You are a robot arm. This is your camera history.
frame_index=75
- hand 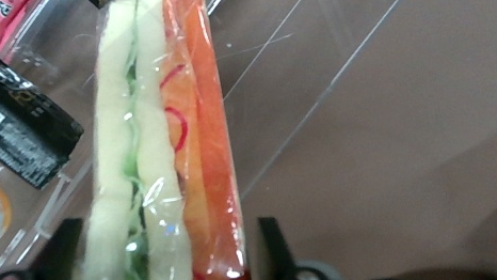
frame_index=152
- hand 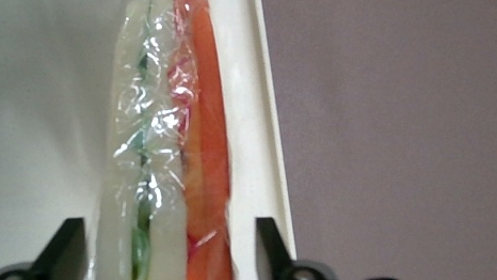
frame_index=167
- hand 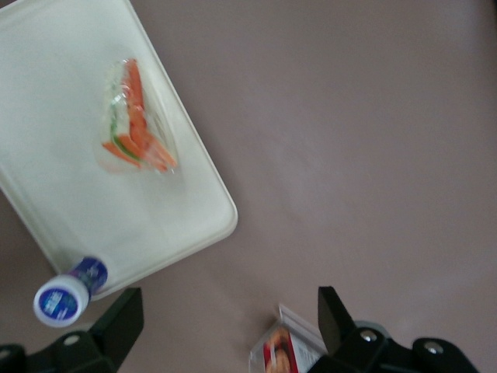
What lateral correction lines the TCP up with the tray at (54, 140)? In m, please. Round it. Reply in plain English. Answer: 0.26 metres left to line up with the tray at (54, 140).
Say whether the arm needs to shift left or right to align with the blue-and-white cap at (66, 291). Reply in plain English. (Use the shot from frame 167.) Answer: Pretty sure it's left.
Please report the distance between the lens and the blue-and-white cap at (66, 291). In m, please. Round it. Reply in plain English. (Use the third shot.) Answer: 0.35 metres.
